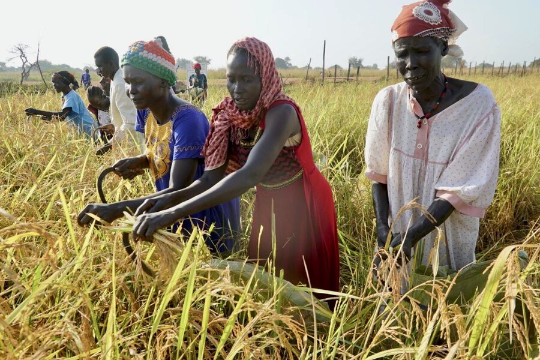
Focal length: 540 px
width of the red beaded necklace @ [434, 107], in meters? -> 0.14
